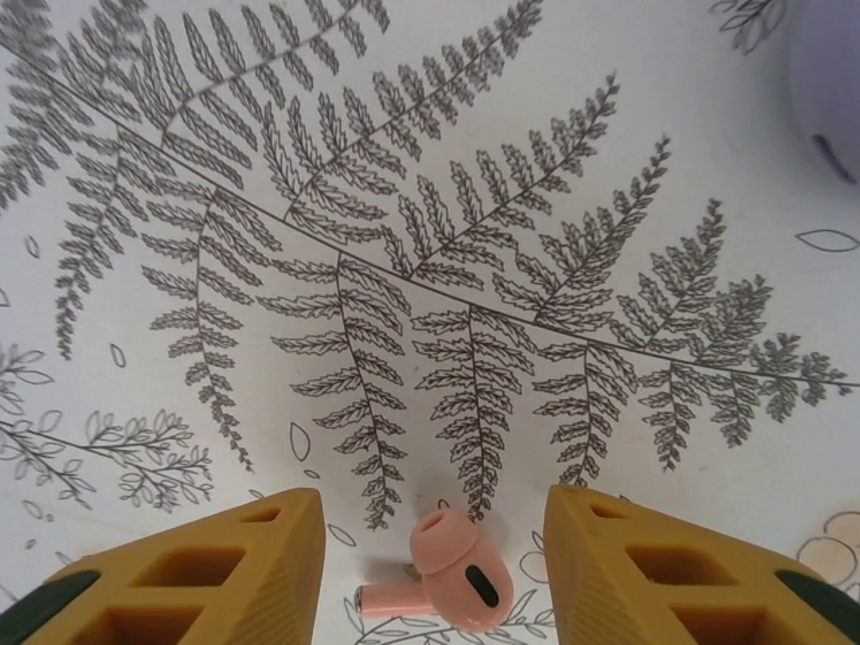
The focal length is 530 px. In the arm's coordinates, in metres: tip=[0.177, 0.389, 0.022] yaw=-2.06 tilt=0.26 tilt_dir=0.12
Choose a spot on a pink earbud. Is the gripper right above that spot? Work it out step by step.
Pink earbud: at (466, 585)
Spot straight below the gripper: (442, 483)
Error right in the picture ≈ 0.006 m
Error up in the picture ≈ -0.017 m
Picture right, in the arm's axes = (cos(yaw), sin(yaw)) = (cos(-2.06), sin(-2.06)) = (-0.470, -0.883)
Picture up, in the arm's axes = (-sin(yaw), cos(yaw)) = (0.883, -0.470)
Move = error right * picture right + error up * picture up = 0.006 * (-0.470, -0.883) + (-0.017) * (0.883, -0.470) = (-0.018, 0.003) m
Goal = tip + move = (0.177, 0.389) + (-0.018, 0.003) = (0.159, 0.392) m
Length of the move = sqrt((-0.018)^2 + 0.003^2) = 0.018 m
Lined up (within 0.02 m)? 0.018 < 0.02, so yes
